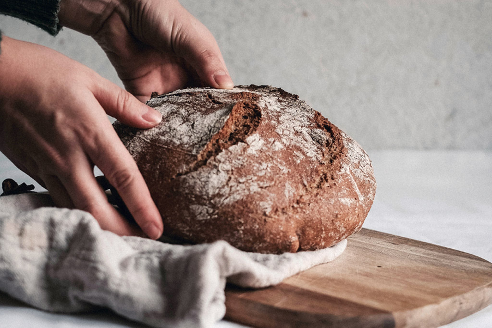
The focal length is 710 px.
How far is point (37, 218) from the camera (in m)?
0.47
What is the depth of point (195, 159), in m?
0.52
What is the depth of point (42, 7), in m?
0.68
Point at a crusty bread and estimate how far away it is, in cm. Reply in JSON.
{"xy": [252, 170], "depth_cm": 51.7}
